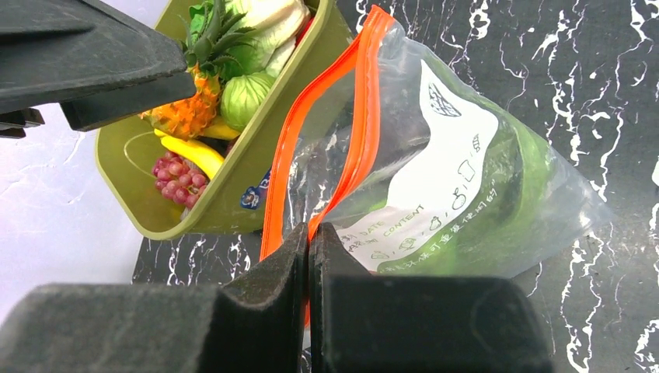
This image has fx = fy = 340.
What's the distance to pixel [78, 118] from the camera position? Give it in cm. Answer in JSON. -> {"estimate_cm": 20.2}
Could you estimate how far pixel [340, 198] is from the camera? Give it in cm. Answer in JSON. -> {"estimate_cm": 14.7}
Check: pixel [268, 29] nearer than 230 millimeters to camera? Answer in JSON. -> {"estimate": false}
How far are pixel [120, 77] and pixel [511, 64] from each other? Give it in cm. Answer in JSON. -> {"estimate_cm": 42.4}
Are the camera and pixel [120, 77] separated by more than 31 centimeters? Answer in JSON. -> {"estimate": false}
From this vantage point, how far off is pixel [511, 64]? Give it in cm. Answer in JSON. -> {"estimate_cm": 40.8}
